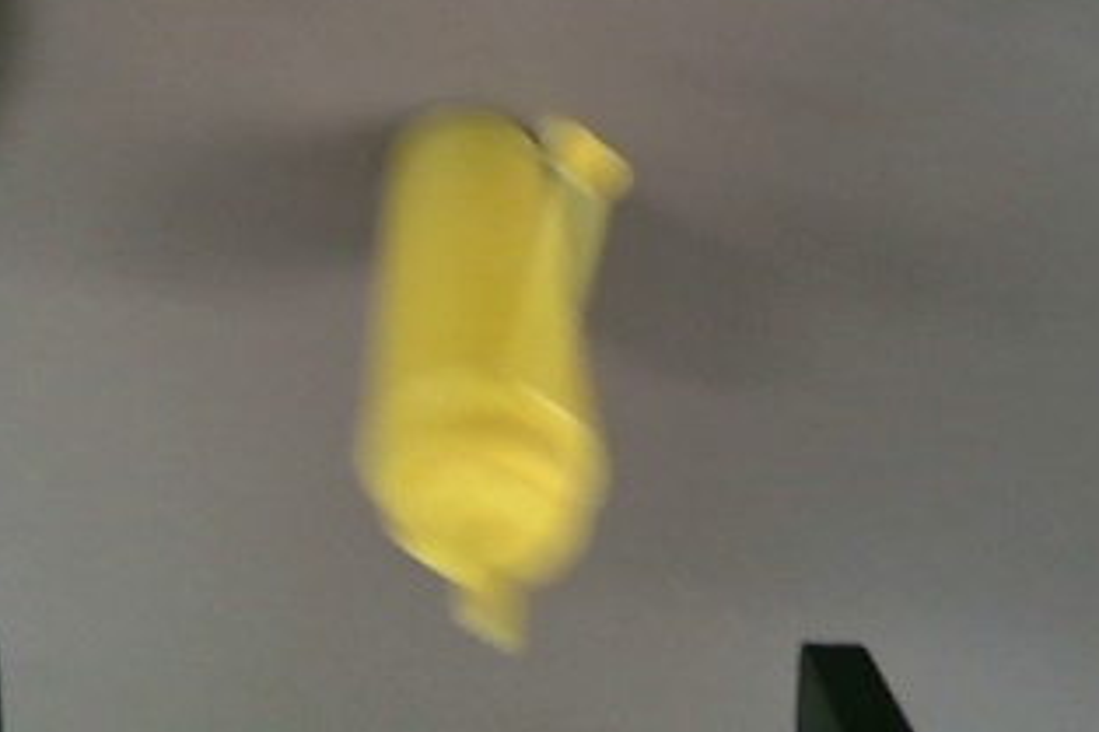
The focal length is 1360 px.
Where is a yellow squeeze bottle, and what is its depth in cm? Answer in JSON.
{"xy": [481, 443], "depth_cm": 27.3}
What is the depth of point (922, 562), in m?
0.484
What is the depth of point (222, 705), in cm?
51.1
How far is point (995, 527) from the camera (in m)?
0.478
